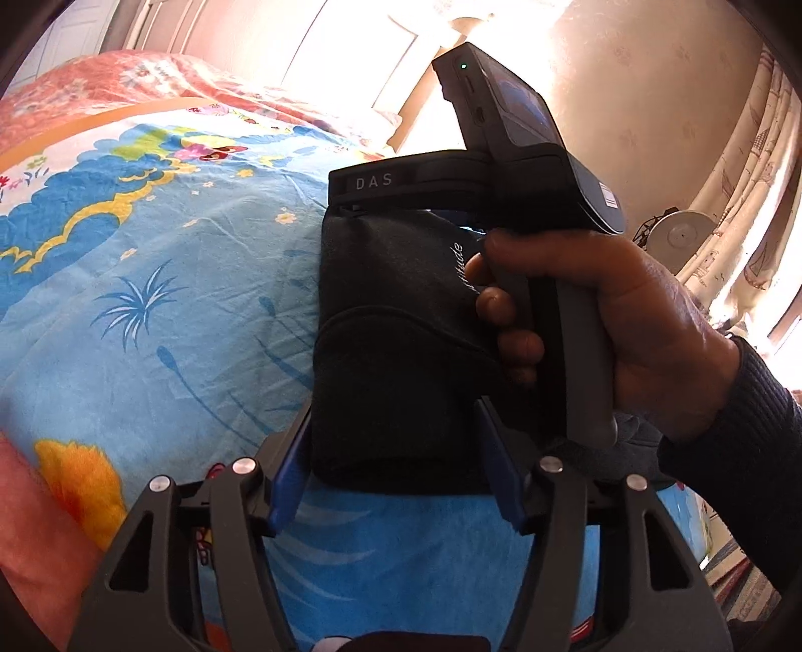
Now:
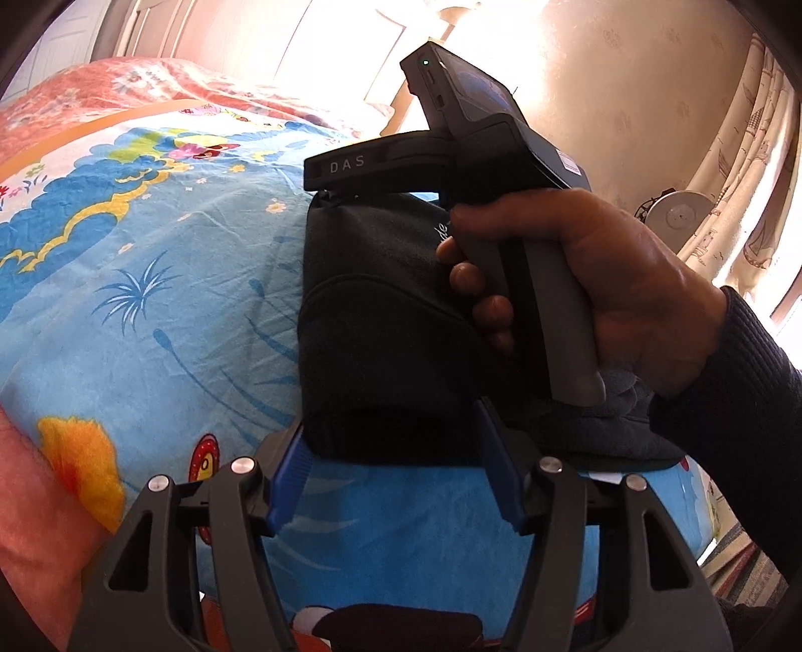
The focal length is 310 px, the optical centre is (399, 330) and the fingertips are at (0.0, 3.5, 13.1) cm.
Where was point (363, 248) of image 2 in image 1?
[382, 267]
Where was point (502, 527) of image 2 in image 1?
[510, 552]
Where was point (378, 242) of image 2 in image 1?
[398, 264]
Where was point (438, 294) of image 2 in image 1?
[459, 322]
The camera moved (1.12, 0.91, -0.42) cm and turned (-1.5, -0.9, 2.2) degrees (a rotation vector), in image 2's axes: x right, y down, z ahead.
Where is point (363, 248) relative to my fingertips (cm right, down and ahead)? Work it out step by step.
Same point in image 1: (382, 267)
Lens distortion: small
Corrected for the turn = (382, 267) rotated by (1.5, 0.9, -2.2) degrees = (384, 259)
Disparity in x = 384 - 363 = 21 px
Pixels from centre = 384 - 399 = -15 px
Depth = (focal length · move right - pixels from centre · move ahead) / disparity = (310 · 1.12 - (-15) · (-0.42)) / 21 = (347.2 - 6.3) / 21 = 340.9 / 21 = 16.2 cm
Right of the camera ≈ -2.0 cm
Down from the camera ≈ -4.4 cm
Offset = (right, down, depth) - fingertips = (-2.0, -4.4, 16.2) - (0.0, 3.5, 13.1) = (-2.0, -7.9, 3.1) cm
Between the fingers? no
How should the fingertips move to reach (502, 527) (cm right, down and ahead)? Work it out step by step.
Same point in image 1: (510, 552)
Lens distortion: too large to triangulate
Depth ≈ 12.4 cm
Right of the camera ≈ 5.0 cm
Down from the camera ≈ 9.7 cm
Offset = (right, down, depth) - fingertips = (5.0, 9.7, 12.4) - (0.0, 3.5, 13.1) = (5.0, 6.2, -0.7) cm
Between the fingers? no
